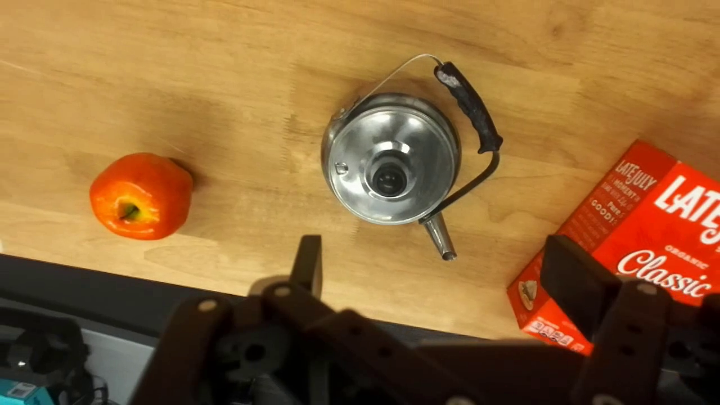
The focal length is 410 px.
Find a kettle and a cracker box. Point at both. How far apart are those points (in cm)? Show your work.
Kettle: pixel (391, 142), depth: about 30.0 cm
Cracker box: pixel (643, 223), depth: about 33.9 cm
Difference in the image plane: about 21.8 cm
Depth difference = 33.9 - 30.0 = 3.9 cm
Distance = sqrt(difference in the image plane^2 + depth difference^2) = sqrt(21.8^2 + 3.9^2) = 22.1 cm
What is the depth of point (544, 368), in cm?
8.8
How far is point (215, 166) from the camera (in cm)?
40.4
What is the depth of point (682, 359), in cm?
11.4
